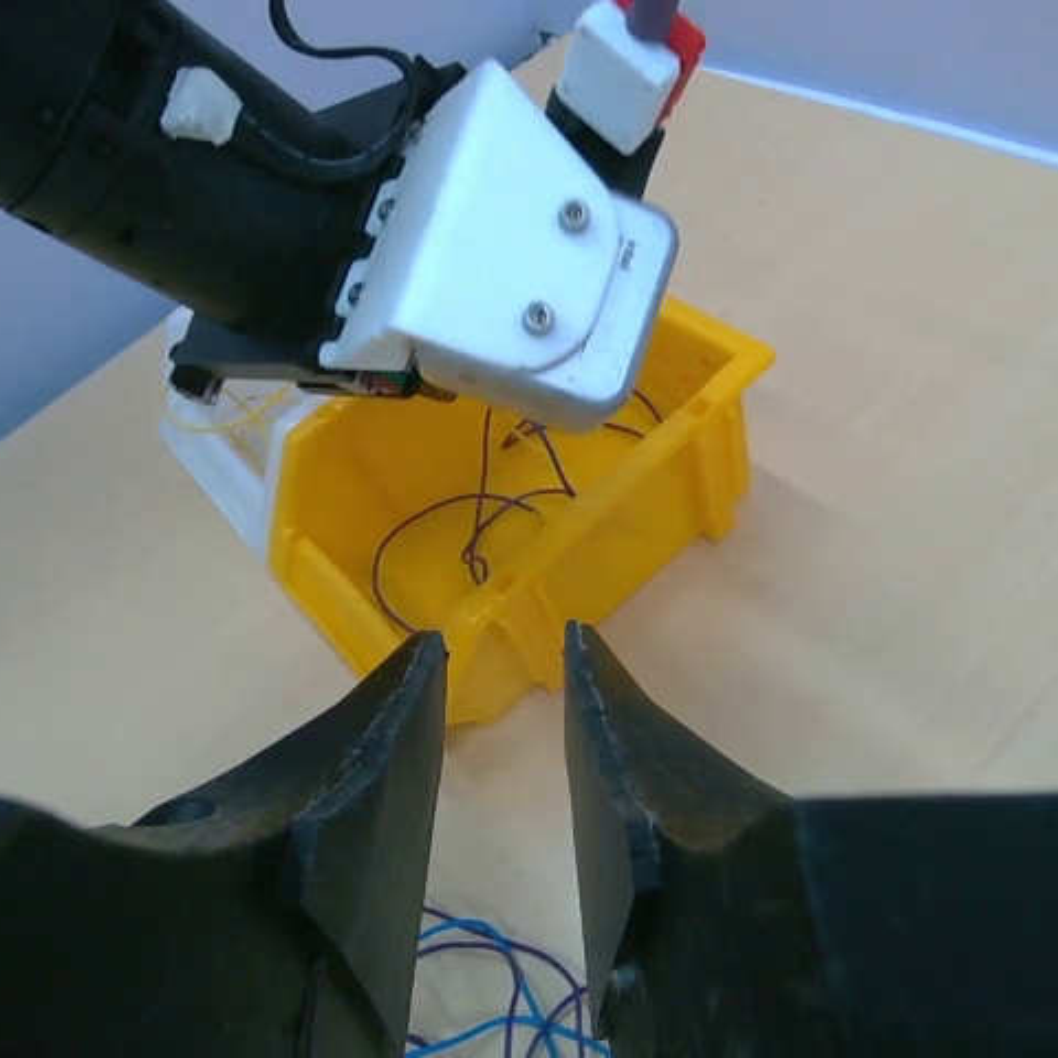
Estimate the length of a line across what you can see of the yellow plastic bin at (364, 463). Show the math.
Physical size ≈ 18.2 cm
Opposite edges: (293, 596), (748, 460)
Apparent size = √((748 - 293)² + (596 - 460)²) = 475 px
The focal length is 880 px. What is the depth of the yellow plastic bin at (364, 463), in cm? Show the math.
Depth = focal length × physical size / apparent size = 880 × 18.2 / 475 = 33.7 cm
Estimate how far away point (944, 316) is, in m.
0.381
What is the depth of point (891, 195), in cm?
43.4
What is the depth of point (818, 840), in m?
0.033
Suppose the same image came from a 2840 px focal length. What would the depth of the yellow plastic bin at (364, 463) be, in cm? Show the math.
Depth = focal length × physical size / apparent size = 2840 × 18.2 / 475 = 108.8 cm
